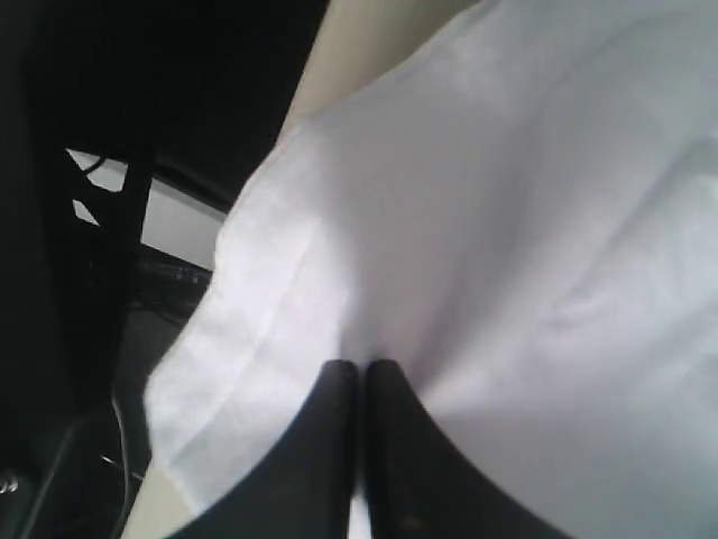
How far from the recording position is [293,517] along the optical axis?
0.06m

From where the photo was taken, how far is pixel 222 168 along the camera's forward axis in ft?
1.61

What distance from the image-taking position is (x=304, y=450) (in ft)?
0.27

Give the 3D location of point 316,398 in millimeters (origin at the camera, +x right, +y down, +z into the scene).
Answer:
(-7, 26, 97)

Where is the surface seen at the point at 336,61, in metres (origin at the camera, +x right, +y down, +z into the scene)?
(-0.008, -0.069, 0.205)

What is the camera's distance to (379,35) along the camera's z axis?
202 millimetres

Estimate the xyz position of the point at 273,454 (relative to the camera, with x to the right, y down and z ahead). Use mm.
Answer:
(-12, 30, 80)

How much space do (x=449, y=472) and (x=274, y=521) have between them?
2.5 cm

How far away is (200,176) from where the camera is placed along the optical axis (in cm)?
48.7

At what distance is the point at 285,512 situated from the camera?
0.07m

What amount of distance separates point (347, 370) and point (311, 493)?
0.133 feet

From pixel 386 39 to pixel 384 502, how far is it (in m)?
0.17

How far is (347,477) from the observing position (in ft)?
0.29

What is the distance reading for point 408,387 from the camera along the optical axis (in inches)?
4.04

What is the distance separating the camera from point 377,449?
9.0 cm
